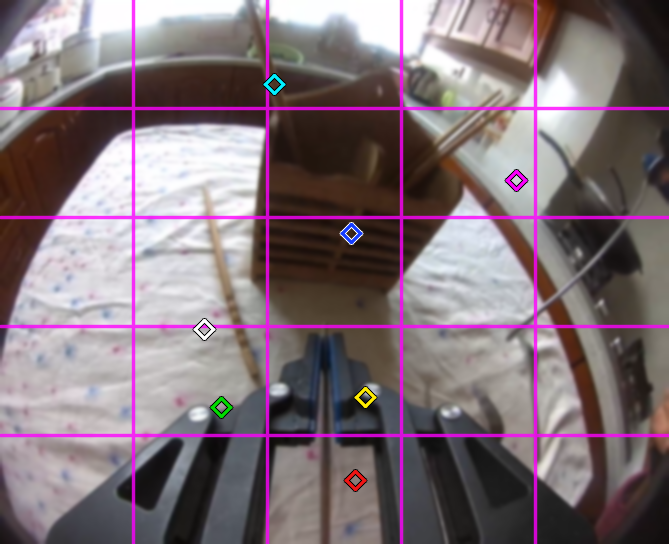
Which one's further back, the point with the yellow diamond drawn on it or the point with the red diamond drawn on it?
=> the point with the red diamond drawn on it
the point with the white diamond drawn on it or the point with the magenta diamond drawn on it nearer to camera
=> the point with the white diamond drawn on it
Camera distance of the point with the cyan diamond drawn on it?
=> about 13.1 centimetres
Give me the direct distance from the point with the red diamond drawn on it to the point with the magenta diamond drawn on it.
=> about 102.7 centimetres
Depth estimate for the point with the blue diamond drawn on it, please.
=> about 19.6 centimetres
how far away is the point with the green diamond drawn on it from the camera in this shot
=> about 15.6 centimetres
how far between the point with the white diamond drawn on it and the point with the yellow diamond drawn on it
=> about 15.9 centimetres
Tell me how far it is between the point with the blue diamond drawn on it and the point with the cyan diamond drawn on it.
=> about 12.4 centimetres
